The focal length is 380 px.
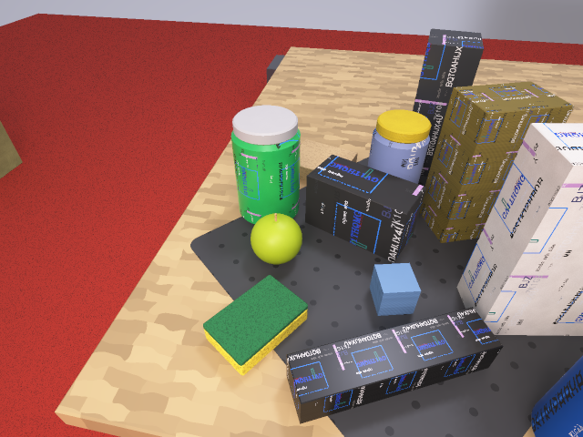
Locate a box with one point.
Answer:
(481,152)

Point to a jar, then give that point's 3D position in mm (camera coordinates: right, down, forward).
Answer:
(266, 161), at (-29, -65, 430)

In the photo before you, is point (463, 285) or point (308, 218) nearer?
point (463, 285)

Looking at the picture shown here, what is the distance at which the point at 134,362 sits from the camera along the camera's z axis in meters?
0.36

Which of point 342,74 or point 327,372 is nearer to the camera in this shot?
point 327,372

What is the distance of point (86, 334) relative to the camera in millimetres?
1379

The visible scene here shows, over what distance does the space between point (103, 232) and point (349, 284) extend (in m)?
1.67

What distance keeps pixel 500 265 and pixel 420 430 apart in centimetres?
15.7

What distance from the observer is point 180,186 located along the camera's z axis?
81.78 inches

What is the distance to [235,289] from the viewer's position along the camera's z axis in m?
0.42

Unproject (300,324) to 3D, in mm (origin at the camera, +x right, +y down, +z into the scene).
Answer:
(9, 108, 386)

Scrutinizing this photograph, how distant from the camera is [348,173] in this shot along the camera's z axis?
1.518 feet

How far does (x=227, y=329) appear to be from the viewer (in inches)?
14.05

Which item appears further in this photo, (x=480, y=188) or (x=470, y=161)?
(x=480, y=188)

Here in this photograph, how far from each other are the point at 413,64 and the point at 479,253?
2.498 ft

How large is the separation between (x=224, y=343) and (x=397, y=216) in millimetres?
223

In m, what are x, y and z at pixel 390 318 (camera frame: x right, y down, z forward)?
(0.103, 0.104, 0.395)

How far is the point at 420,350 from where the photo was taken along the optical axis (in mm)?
325

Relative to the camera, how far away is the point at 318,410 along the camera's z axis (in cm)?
30.7
